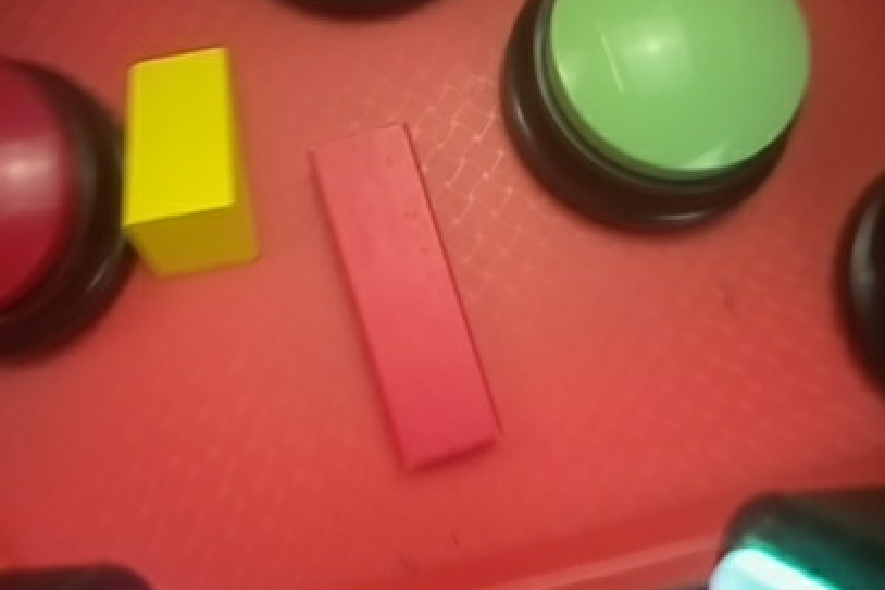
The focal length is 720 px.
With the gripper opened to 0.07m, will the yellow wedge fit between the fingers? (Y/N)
Y
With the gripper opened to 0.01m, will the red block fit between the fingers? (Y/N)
N
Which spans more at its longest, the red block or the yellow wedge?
red block
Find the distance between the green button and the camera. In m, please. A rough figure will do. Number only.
0.19
